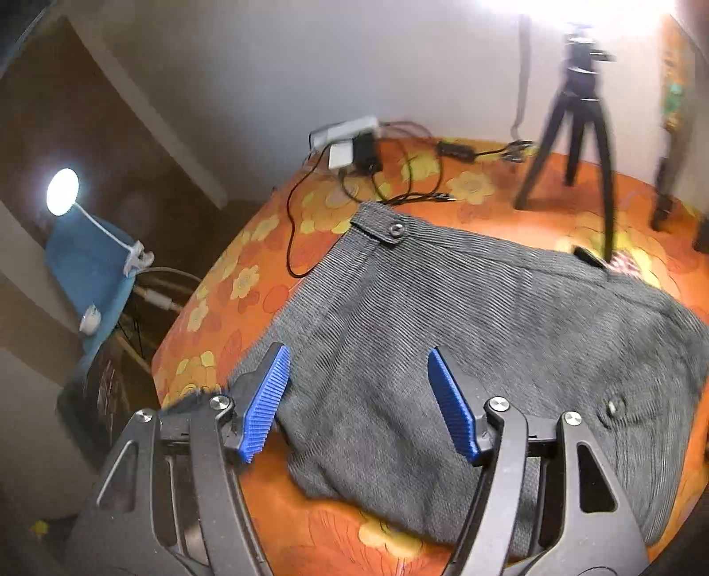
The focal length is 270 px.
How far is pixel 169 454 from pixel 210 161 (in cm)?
151.7

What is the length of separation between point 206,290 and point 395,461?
446mm

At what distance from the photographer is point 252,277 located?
1.355 feet

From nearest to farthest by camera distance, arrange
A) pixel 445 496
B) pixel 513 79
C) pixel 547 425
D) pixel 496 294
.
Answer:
1. pixel 547 425
2. pixel 445 496
3. pixel 496 294
4. pixel 513 79

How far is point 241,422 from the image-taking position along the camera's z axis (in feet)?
0.229

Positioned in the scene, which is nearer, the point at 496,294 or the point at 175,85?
the point at 496,294

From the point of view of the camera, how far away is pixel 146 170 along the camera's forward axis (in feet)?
3.687

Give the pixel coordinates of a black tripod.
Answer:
(577, 127)

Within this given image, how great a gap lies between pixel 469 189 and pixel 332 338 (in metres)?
0.250

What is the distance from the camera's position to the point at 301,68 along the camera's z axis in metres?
0.430

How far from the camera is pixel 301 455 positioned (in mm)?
182

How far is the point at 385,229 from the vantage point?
0.281 m

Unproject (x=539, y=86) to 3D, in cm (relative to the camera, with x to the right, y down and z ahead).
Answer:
(24.1, -25.4, 22.8)

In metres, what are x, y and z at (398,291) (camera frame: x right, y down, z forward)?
(0.040, 0.010, 0.252)

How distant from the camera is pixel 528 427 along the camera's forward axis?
0.063m

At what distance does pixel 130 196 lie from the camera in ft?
3.557

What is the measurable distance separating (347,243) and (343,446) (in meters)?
0.201

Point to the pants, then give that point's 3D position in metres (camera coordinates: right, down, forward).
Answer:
(444, 318), at (0.073, 0.031, 0.217)

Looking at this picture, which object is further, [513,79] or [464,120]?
[464,120]
